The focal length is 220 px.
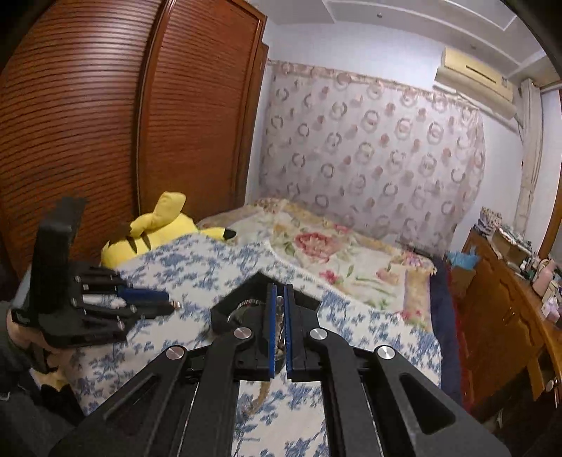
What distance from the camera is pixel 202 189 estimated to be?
3.897 feet

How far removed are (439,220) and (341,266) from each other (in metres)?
1.370

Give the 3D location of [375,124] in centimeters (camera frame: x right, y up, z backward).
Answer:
(88.8, 104.0, -167.6)

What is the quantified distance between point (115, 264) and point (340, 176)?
1970 mm

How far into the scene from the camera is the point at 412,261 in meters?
1.184

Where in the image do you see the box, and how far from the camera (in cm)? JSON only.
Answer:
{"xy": [228, 309], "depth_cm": 33.5}

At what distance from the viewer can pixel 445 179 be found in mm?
1505

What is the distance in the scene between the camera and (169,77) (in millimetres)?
665

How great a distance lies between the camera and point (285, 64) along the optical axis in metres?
1.776

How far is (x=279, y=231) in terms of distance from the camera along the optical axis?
1267 millimetres

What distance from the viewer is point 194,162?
3.444ft

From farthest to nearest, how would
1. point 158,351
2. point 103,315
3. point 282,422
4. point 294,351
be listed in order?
point 158,351
point 282,422
point 103,315
point 294,351

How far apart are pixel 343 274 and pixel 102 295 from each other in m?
0.977

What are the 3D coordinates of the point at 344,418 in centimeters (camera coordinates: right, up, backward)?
(1.7, -4.7, -4.0)

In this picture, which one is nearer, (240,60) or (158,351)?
(158,351)

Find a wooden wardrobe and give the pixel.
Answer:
[105,123]

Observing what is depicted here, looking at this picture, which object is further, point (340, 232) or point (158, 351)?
point (340, 232)

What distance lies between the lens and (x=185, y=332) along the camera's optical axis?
302 millimetres

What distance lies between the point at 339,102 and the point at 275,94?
0.706m
